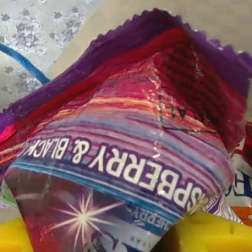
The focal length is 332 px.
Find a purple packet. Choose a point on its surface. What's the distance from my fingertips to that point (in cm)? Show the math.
Where the fingertips would meet: at (113, 220), depth ~ 9.3 cm
Purple packet: at (133, 138), depth ~ 6.1 cm
Forward = object depth - fingertip depth = 6.1 - 9.3 = -3.2 cm
Right of the fingertips ~ 0.3 cm
Down from the fingertips ~ -2.8 cm
Total distance = sqrt(forward**2 + right**2 + down**2) = sqrt((-3.2)**2 + 0.3**2 + (-2.8)**2) = 4.3 cm
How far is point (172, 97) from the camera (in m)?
0.066
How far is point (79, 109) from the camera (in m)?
0.073
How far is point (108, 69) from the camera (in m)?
0.075
